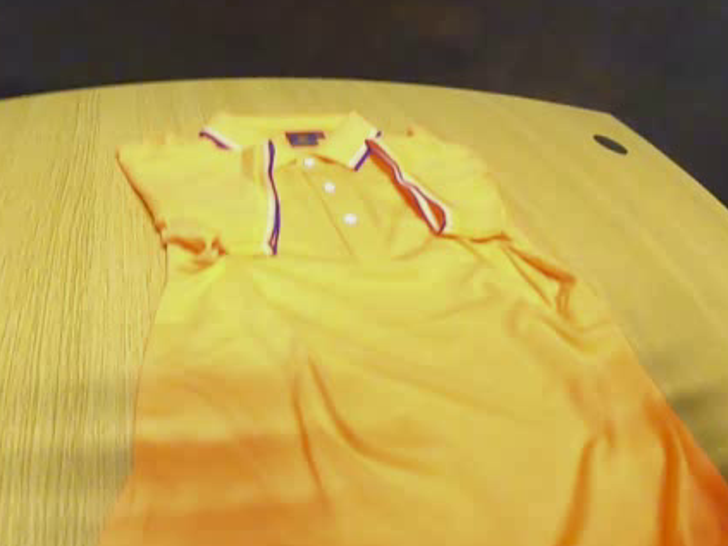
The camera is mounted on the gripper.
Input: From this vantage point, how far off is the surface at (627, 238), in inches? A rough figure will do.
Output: 19 inches.
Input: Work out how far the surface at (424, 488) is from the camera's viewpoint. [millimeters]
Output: 217 millimeters.
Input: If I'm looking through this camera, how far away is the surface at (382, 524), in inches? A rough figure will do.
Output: 8 inches.
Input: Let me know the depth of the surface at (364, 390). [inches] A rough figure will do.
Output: 10 inches.
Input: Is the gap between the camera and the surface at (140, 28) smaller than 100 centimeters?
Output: Yes.
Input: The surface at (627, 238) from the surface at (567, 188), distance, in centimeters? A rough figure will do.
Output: 9 centimeters.
